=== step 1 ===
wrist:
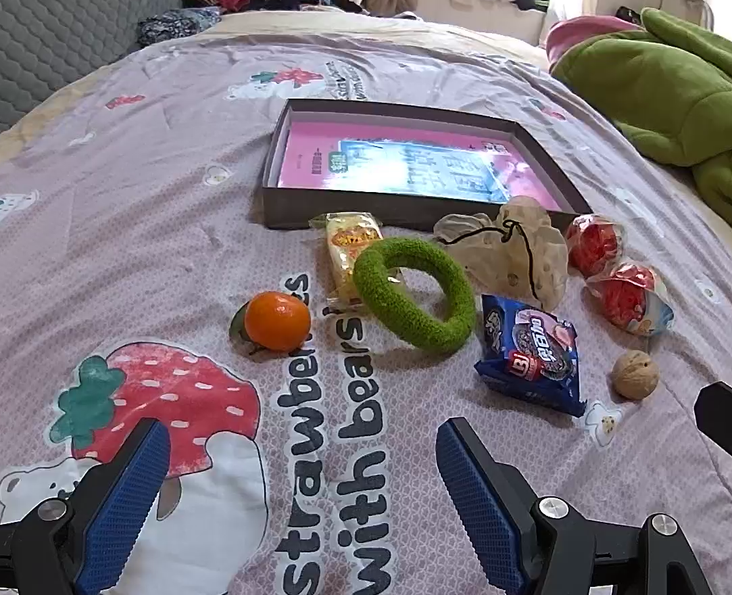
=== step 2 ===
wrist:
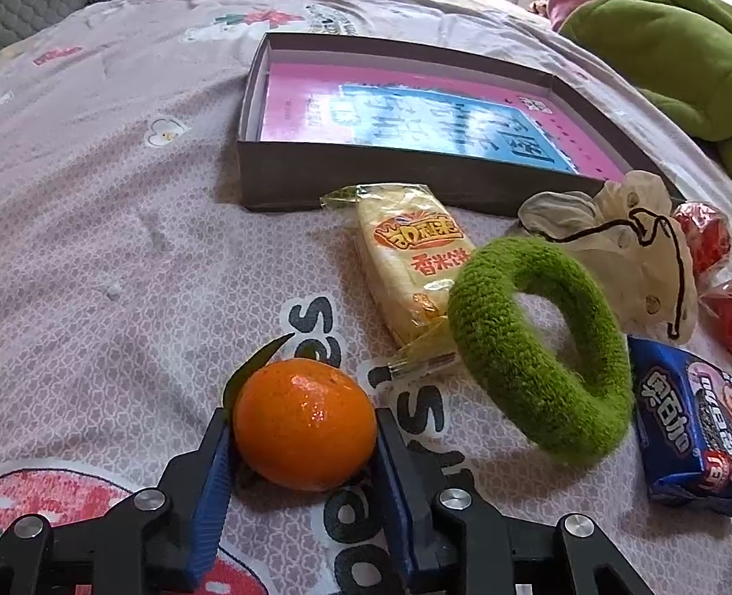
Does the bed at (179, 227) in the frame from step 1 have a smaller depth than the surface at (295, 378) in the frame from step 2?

nope

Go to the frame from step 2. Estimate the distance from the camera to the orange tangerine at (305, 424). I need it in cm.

9.3cm

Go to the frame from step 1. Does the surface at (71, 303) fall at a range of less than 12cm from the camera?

nope

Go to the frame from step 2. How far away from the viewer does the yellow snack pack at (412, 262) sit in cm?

14.3cm

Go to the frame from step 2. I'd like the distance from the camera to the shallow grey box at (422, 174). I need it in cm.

19.5cm

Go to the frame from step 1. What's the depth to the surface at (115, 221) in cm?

29.0cm

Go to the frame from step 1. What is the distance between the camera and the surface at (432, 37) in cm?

113.7cm

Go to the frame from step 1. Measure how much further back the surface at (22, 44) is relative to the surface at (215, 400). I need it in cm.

31.6cm

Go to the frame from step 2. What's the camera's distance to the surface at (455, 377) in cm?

14.0cm

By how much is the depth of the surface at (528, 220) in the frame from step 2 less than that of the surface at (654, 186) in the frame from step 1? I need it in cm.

30.2cm

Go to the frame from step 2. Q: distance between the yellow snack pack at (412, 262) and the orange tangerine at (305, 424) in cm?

7.1cm

